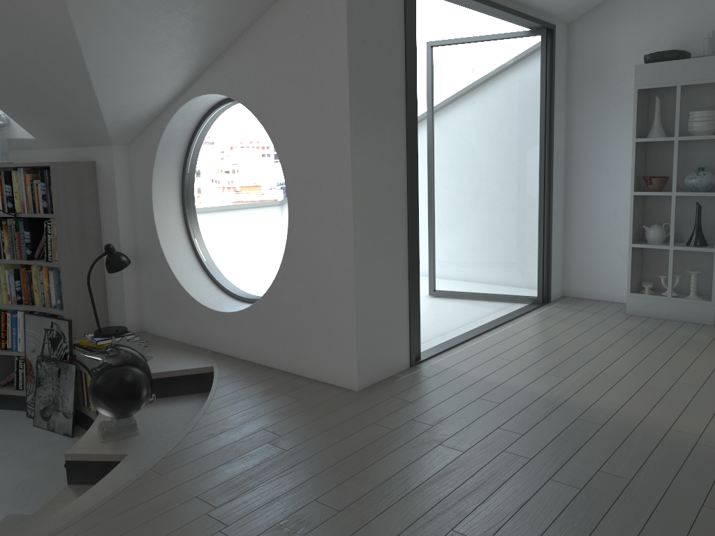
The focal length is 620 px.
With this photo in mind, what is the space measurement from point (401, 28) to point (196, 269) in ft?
7.72

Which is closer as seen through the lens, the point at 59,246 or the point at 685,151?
the point at 59,246

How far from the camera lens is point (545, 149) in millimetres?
5359

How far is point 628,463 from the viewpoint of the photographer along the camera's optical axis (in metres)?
2.63

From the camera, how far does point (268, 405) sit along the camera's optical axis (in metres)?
3.36

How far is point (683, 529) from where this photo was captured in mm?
2157

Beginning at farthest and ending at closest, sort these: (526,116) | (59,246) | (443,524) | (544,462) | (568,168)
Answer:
(526,116) → (568,168) → (59,246) → (544,462) → (443,524)

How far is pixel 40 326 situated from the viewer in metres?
4.89

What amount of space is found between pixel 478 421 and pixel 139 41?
9.05 feet

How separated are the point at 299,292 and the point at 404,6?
1.80 meters

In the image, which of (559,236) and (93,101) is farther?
(559,236)

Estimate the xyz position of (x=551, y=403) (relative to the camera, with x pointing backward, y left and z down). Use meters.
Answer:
(-3.30, -1.03, 0.82)

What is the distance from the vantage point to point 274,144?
3.72m

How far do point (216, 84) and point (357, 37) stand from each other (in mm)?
1129

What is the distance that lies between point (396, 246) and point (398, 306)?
371 millimetres

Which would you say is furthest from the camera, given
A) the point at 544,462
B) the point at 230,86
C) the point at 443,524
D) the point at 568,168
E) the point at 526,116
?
the point at 526,116

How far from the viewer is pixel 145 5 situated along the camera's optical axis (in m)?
3.19

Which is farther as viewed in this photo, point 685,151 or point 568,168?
point 685,151

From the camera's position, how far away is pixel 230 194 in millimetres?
31963

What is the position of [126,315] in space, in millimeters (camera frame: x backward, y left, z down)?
(-4854, 1810, 521)

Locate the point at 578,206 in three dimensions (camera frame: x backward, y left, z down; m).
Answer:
(-5.63, -2.01, -0.39)

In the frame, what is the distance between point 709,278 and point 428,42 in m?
22.6

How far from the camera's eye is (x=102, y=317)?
4.99m
